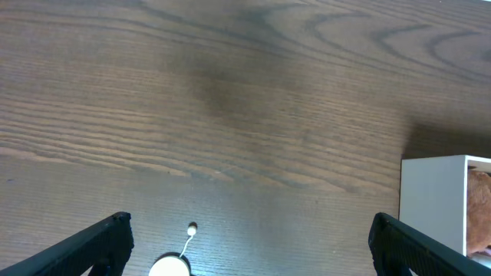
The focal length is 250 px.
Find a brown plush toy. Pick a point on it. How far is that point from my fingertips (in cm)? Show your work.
Where the fingertips would meet: at (244, 226), depth: about 9.5 cm
Brown plush toy: at (478, 179), depth: about 29.6 cm
Forward = object depth - fingertip depth = 29.6 - 9.5 = 20.1 cm
Right of the fingertips: about 27.8 cm
Down from the fingertips: about 1.5 cm
Straight-line distance = sqrt(forward^2 + right^2 + down^2) = sqrt(20.1^2 + 27.8^2 + 1.5^2) = 34.3 cm
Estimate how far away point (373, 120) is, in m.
0.377
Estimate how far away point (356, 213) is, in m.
0.353
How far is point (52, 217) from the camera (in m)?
0.314
